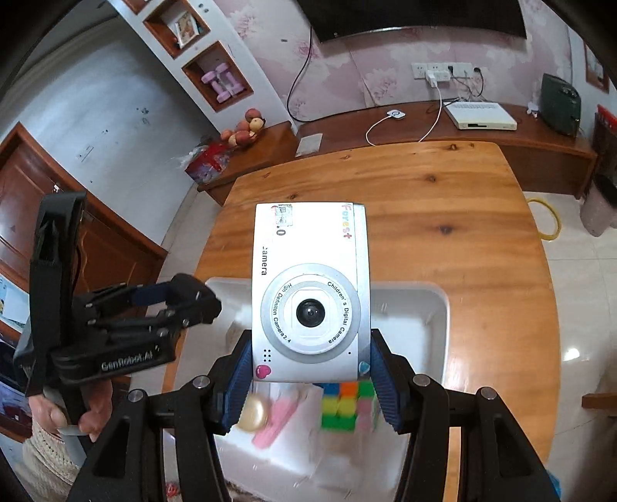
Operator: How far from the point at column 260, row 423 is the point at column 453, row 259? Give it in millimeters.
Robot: 325
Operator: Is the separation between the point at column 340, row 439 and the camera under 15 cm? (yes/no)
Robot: no
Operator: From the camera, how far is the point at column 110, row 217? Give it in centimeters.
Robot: 134.8
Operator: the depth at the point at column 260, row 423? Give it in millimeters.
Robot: 238
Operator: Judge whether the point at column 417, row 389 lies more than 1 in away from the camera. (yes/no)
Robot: yes
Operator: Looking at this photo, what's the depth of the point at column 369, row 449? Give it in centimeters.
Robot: 21.7
